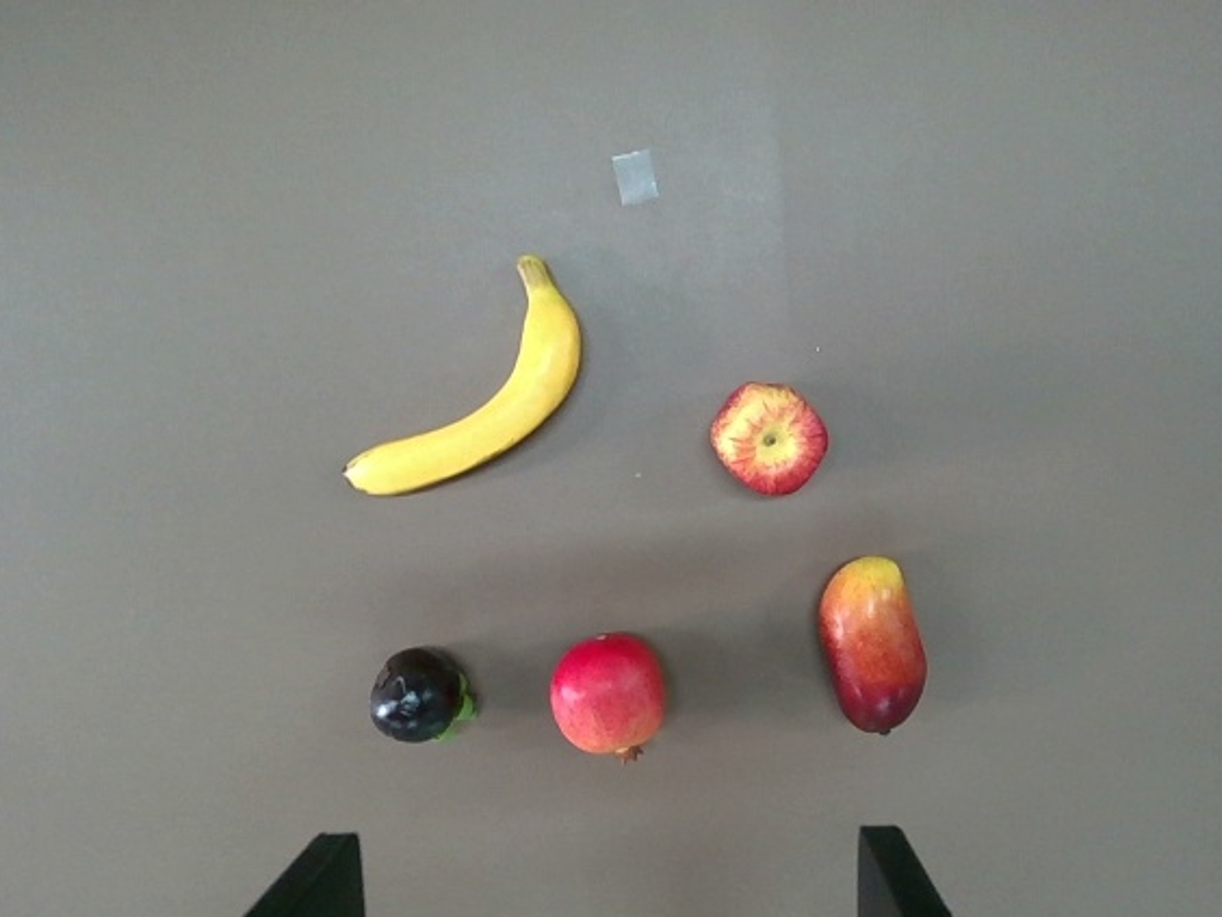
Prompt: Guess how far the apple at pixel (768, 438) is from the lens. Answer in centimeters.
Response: Maybe 50.7 cm.

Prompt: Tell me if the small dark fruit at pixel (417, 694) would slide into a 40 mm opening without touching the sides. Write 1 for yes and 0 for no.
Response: 0

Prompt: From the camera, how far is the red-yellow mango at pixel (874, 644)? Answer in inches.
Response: 21.5 in.

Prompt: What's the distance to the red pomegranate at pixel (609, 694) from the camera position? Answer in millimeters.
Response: Close to 541 mm.

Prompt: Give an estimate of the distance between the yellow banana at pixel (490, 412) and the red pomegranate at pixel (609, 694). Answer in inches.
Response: The distance is about 7.7 in.

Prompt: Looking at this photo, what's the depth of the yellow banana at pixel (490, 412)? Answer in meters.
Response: The depth is 0.534 m.

